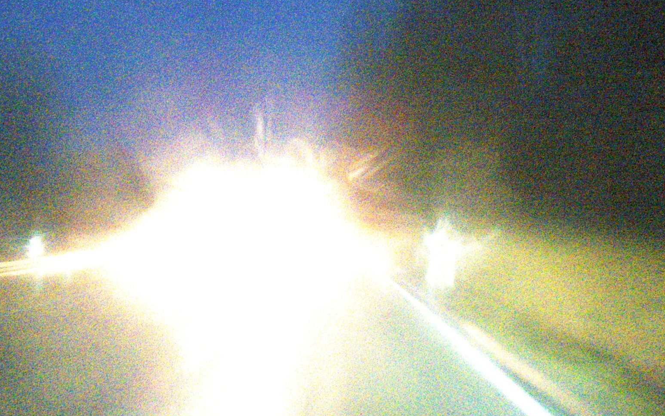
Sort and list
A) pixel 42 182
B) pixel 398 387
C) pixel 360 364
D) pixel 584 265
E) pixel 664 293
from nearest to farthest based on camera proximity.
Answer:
1. pixel 398 387
2. pixel 360 364
3. pixel 664 293
4. pixel 584 265
5. pixel 42 182

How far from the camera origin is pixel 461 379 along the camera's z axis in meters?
7.09

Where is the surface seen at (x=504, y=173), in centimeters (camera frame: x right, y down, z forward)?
(624, -121, 2508)

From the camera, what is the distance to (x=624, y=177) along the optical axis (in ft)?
52.4

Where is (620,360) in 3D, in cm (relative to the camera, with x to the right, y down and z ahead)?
(315, 158, 749)

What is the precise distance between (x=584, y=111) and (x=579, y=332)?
31.3 feet

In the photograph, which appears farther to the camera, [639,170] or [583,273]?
[639,170]

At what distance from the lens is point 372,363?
24.7 ft

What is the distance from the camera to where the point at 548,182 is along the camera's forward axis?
966 inches

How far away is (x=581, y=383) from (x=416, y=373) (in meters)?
1.77

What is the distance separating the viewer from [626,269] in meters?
10.9

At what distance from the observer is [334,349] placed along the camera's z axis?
27.2ft

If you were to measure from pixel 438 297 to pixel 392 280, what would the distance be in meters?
5.80

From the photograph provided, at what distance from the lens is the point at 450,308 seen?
1209 centimetres

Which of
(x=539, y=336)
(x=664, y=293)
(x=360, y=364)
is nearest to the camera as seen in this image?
(x=360, y=364)

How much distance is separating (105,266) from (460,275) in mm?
12739

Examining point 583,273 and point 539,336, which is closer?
point 539,336

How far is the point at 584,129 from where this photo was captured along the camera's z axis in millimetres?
17193

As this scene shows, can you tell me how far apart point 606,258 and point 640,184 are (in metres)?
3.92

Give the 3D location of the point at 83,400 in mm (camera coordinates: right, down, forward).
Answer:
(-2112, 1556, 5952)

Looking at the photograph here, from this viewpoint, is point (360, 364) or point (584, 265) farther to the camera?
point (584, 265)

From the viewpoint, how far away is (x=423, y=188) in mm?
45372

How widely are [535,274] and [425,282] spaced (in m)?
2.75
